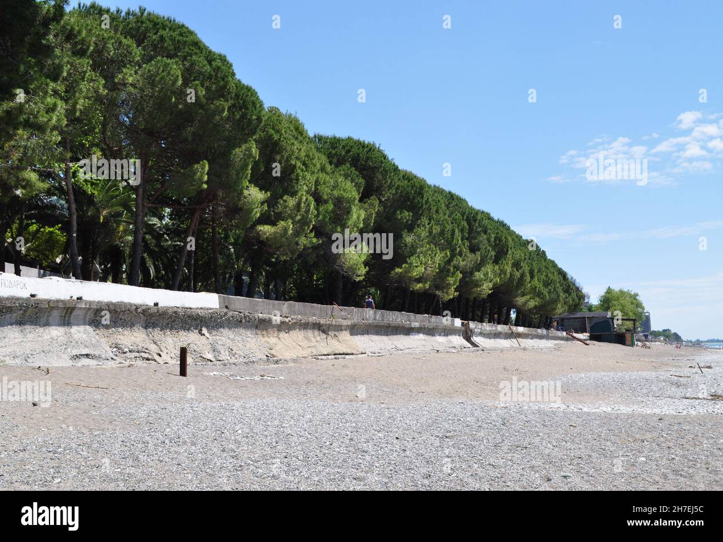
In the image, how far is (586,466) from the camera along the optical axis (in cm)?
691

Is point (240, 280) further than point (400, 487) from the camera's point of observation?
Yes

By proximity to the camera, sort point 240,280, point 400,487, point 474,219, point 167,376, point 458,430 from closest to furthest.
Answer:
point 400,487 → point 458,430 → point 167,376 → point 240,280 → point 474,219

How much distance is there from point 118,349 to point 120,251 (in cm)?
2391

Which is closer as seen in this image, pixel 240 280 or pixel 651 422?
pixel 651 422

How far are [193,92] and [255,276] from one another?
16119 mm

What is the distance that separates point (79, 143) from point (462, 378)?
20.0 meters

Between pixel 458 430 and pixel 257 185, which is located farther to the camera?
pixel 257 185

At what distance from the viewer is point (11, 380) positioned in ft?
33.1

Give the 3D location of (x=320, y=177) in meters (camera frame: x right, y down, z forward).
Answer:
(-2.30, -5.24, 34.63)

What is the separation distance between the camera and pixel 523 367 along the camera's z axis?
90.6 ft

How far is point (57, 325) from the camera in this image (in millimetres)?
13103

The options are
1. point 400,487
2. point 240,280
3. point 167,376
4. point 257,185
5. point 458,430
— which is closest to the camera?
point 400,487

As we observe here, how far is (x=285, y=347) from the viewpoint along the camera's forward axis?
2132 cm

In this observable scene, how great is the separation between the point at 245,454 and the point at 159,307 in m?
10.0

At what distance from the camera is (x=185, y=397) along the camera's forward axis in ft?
35.6

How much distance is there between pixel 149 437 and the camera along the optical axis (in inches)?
287

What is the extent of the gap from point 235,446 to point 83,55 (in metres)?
13.9

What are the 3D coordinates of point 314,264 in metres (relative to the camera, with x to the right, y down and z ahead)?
(-2.94, -0.39, 38.44)

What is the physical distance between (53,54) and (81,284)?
208 inches

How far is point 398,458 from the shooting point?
274 inches

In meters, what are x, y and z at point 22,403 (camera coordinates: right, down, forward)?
(-4.77, 1.86, 8.67)

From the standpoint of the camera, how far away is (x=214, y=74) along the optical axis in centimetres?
2327
